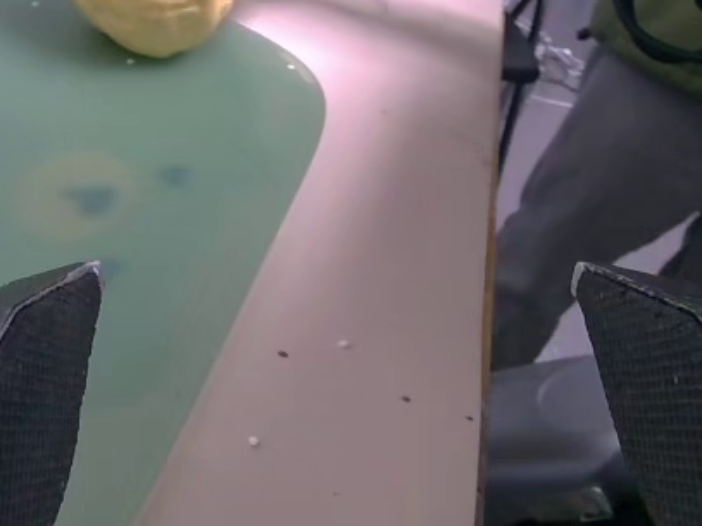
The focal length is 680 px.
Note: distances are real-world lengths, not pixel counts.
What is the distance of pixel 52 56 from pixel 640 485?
9.93 inches

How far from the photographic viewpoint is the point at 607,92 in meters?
0.779

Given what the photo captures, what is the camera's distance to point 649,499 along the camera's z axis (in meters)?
0.090

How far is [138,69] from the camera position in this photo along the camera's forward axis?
0.888 feet

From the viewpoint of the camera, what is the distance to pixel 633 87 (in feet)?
2.466

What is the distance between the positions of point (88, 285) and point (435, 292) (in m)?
0.163

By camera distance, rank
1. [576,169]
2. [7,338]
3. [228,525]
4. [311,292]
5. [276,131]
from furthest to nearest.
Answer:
1. [576,169]
2. [276,131]
3. [311,292]
4. [228,525]
5. [7,338]

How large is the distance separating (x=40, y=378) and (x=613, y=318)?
0.243 feet

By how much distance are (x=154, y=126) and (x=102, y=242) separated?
0.219 ft

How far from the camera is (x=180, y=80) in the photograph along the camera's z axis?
275 millimetres

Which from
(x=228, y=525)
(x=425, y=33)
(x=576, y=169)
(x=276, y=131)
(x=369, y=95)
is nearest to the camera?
(x=228, y=525)

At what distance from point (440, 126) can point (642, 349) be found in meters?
0.251

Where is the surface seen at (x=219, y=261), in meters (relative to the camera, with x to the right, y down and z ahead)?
(-0.041, -0.001, 0.211)

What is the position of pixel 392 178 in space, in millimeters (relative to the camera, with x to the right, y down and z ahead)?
(17, -35, 282)

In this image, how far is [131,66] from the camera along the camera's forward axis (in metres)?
0.270

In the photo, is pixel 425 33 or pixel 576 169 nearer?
pixel 425 33

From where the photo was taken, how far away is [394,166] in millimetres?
289

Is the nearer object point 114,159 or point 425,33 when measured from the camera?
point 114,159

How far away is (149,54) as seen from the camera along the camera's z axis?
0.888 ft

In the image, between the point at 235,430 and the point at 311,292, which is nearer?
the point at 235,430

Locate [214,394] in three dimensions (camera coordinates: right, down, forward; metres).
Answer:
(-0.036, 0.034, 0.177)

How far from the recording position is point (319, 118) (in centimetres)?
29.4

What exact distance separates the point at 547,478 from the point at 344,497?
0.867ft
